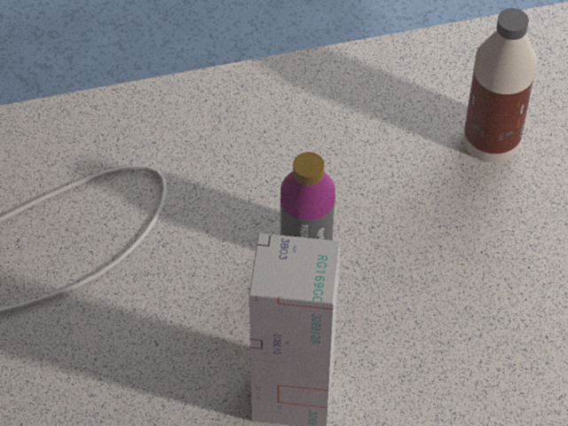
How far back from the box located at (293, 328) is point (127, 138) along the optical axis (cm)? No need to be exact. Don't use digits. thirty-four centimetres
the depth at the bottle located at (500, 90) (cm)? No need to be exact. Don't use digits. one hundred fifty-five centimetres
please estimate depth for point (360, 89)
Report lengths in cm. No need to be exact. Don't use digits. one hundred seventy centimetres
Between the box located at (293, 328) and the bottle located at (500, 90), how far is it (cm)? No need to be exact. Don't use digits. thirty-eight centimetres
Compute the depth of point (520, 106) in camera coordinates. Report lengths in cm. No need to be exact. Don't use digits. one hundred fifty-eight centimetres
What distance separates point (256, 388) from point (360, 89) (cm)? No need to be exact. Don't use digits. forty-three centimetres
How far is point (351, 293) to point (316, 208) (cm)? No need to be exact. Don't use digits. eleven centimetres
please estimate depth for point (330, 396)
Report lengths in cm. No need to be exact. Don't use digits. one hundred forty-eight centimetres
